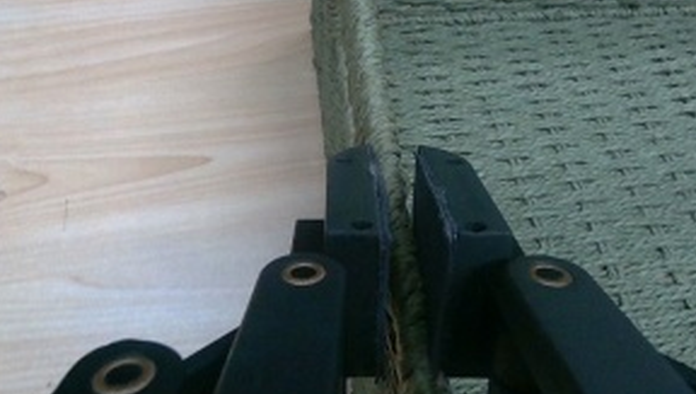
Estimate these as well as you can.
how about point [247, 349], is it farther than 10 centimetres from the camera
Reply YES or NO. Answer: NO
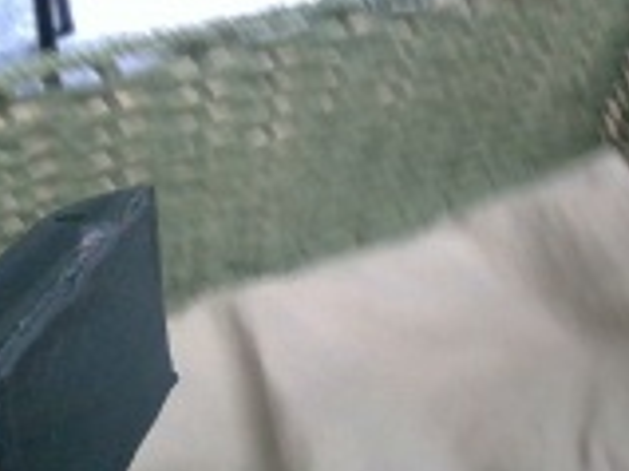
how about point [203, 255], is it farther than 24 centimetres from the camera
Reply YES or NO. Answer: YES
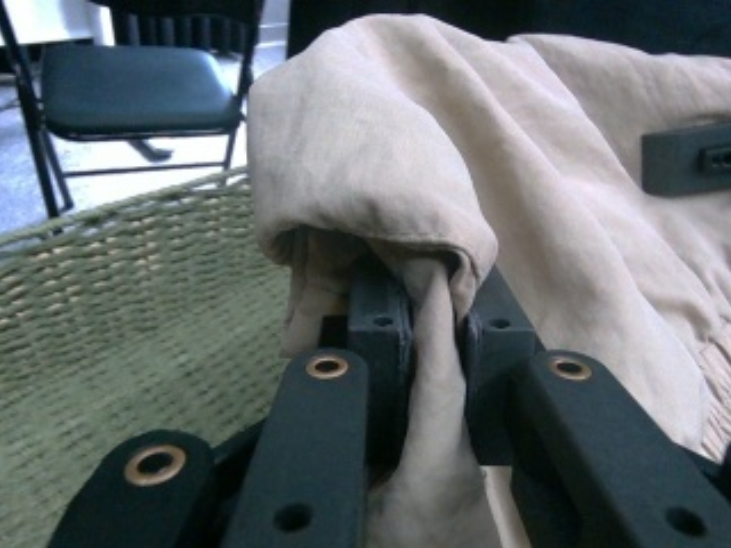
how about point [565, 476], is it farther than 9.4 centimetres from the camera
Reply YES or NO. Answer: NO
